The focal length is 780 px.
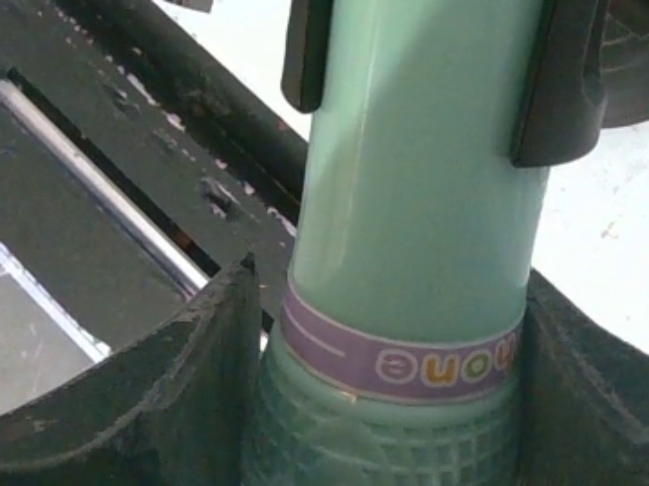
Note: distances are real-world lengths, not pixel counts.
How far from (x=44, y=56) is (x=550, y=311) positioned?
34.1 cm

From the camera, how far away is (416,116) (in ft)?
0.309

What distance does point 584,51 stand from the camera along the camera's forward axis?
0.312ft

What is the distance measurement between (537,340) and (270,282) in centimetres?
26.0

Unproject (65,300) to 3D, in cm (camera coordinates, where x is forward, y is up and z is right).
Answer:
(40.7, -2.8, -12.9)

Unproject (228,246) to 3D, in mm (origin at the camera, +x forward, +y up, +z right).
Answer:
(367, -1, -43)

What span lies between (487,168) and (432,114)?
1.0 cm

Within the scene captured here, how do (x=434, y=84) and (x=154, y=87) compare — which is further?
(x=154, y=87)

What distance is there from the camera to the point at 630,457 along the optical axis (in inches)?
2.69

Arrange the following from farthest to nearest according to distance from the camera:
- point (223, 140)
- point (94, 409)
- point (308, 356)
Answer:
point (223, 140)
point (308, 356)
point (94, 409)

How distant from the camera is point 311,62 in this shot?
0.102 m

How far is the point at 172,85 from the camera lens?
372 millimetres

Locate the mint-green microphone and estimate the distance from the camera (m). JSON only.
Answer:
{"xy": [432, 24], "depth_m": 0.090}

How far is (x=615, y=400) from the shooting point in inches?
3.25

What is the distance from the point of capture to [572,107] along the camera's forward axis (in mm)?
97

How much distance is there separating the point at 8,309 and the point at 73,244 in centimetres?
5.9

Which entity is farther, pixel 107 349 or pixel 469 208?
pixel 107 349

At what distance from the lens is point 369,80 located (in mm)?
95
